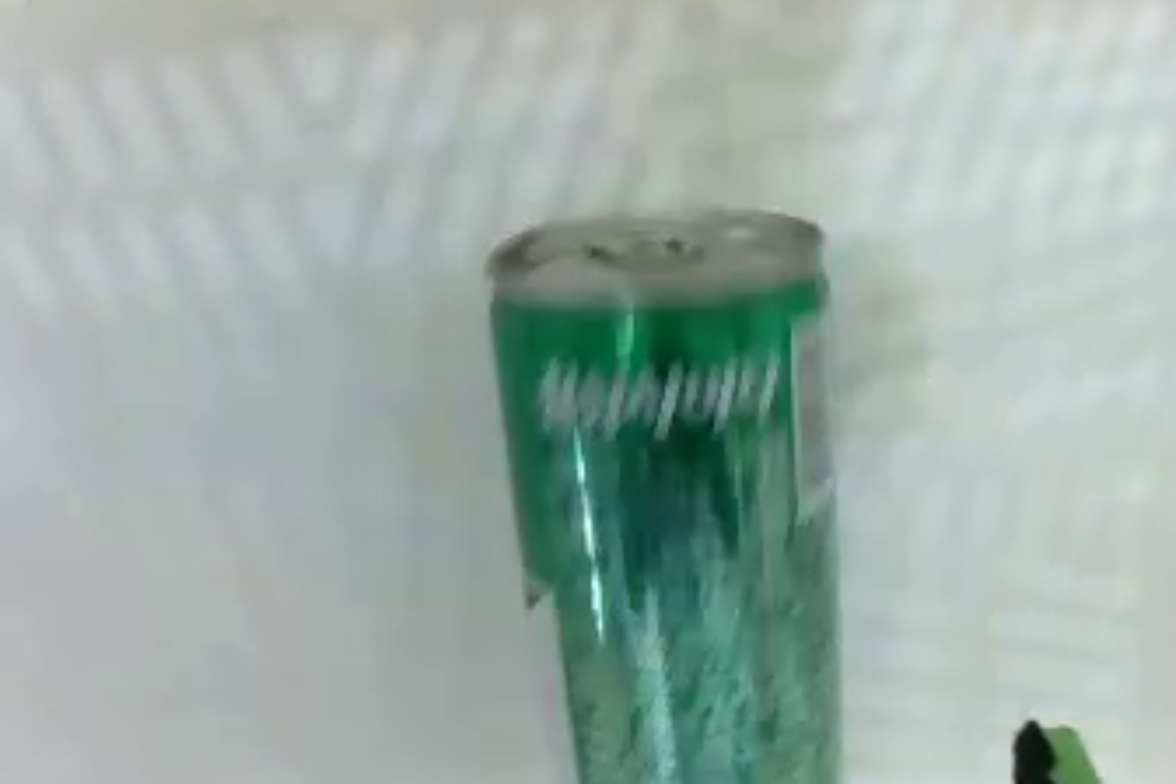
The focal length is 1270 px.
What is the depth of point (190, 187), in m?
0.21
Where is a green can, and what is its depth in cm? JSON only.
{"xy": [659, 344], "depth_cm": 17.7}
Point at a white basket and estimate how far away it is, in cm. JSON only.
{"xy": [22, 561], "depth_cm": 22.8}
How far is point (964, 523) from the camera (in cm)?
25.0
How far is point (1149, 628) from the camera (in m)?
0.27
